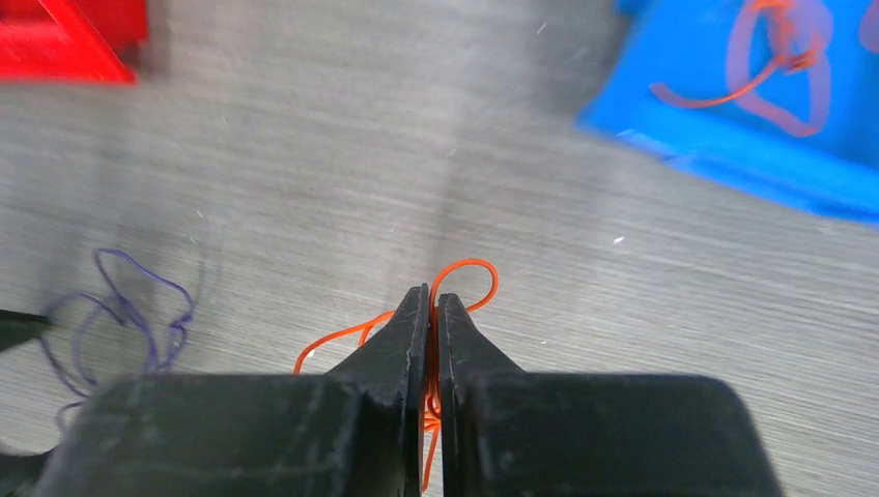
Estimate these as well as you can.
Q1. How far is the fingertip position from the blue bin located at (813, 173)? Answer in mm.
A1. roughly 142mm

